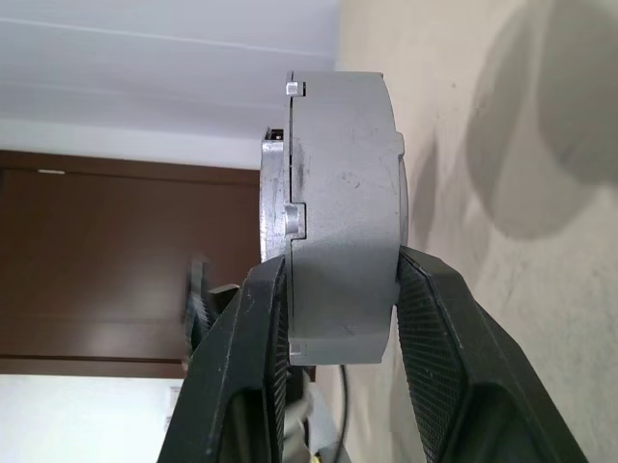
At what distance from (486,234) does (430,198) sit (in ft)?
0.22

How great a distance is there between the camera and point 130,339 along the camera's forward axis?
3.545ft

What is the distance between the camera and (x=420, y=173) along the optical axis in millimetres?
268

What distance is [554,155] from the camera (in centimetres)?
14.6

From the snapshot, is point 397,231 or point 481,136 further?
point 481,136

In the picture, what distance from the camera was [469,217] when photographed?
0.667 feet

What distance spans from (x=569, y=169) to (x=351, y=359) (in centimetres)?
10.7

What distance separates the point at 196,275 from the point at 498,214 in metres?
0.15

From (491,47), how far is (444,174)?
0.236 feet

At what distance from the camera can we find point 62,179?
106.8 cm

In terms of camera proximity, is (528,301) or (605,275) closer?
(605,275)

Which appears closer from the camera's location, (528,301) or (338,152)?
(338,152)

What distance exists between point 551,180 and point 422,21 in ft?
0.62

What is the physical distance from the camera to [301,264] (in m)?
0.09

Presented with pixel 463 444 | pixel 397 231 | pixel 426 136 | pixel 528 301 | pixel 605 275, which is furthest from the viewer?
pixel 426 136

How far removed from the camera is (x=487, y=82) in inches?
7.61

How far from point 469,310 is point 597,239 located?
0.290 feet

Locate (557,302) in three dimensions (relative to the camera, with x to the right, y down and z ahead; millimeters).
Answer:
(94, 26, 139)

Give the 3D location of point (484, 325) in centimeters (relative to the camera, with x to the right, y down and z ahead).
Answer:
(3.1, 1.7, 6.6)

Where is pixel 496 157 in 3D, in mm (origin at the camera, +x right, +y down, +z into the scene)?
(93, -35, 182)

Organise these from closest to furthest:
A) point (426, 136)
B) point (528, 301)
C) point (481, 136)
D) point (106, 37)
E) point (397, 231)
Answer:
1. point (397, 231)
2. point (528, 301)
3. point (481, 136)
4. point (426, 136)
5. point (106, 37)

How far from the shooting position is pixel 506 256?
0.17m

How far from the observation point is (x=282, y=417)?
7.6 cm
